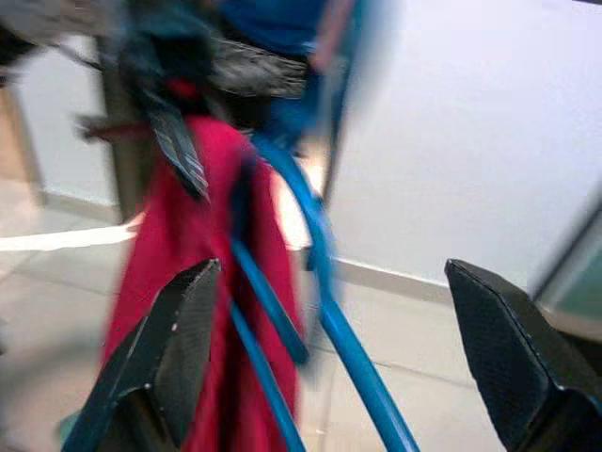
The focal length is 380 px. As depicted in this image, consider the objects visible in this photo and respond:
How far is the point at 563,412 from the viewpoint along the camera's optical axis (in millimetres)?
65

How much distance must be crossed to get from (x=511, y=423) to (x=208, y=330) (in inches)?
2.72

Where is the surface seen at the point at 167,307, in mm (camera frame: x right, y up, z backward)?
(-29, -19, -83)

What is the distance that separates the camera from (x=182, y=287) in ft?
0.292

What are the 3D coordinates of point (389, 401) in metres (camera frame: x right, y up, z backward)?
(0.027, -0.054, -0.114)

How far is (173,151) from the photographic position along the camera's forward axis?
14.4 centimetres

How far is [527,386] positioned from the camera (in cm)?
7.1

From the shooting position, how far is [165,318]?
8.0 centimetres

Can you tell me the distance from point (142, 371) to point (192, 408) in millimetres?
20

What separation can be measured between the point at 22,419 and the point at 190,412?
1074 mm

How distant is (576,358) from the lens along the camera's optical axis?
0.232 feet

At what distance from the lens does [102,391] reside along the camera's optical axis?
0.227ft

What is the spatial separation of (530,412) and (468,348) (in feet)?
0.085

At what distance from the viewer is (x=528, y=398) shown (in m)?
0.070

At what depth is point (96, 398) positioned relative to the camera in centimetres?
6.9

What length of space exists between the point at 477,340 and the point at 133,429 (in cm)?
7.6

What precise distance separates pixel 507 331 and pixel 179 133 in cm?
12.7

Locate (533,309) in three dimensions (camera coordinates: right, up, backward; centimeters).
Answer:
(5.0, -1.9, -8.2)
